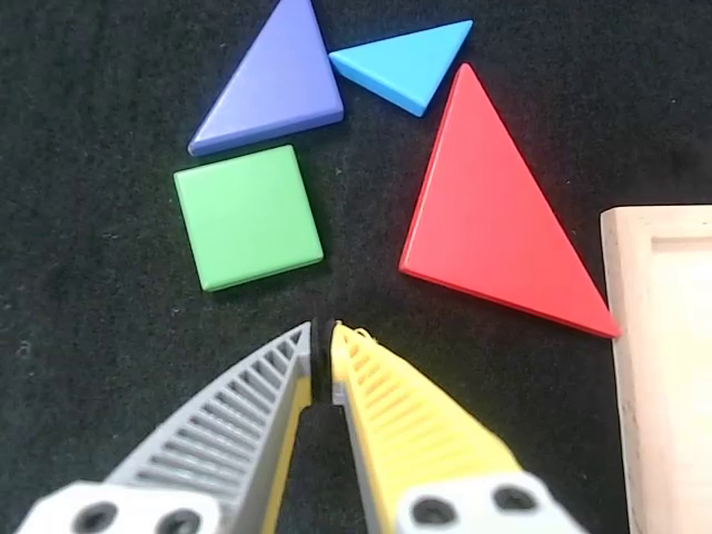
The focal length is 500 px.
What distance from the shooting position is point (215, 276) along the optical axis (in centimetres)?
15.4

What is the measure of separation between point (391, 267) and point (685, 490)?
11.3cm

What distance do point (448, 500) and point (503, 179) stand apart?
0.12m

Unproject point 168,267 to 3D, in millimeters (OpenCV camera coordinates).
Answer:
(-61, 1, 166)

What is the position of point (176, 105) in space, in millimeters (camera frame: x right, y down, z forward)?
(-62, -56, 176)

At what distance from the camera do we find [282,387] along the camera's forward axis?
109 millimetres

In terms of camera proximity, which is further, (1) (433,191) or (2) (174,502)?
(1) (433,191)

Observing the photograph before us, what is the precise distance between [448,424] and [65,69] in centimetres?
17.6

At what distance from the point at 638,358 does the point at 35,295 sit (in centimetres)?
19.4

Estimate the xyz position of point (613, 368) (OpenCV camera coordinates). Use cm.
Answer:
(8.3, 3.3, 16.2)

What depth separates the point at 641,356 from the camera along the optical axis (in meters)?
0.16

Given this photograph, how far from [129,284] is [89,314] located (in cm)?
1.5

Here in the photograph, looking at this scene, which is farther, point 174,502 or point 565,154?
point 565,154

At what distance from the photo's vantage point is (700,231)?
6.51 inches

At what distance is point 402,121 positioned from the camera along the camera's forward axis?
175 mm

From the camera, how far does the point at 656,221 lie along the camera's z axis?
0.542 feet

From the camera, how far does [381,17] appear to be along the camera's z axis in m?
0.18

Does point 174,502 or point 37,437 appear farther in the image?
point 37,437

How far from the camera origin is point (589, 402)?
0.16m

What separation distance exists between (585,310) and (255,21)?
0.492 ft

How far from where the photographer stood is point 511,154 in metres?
0.17
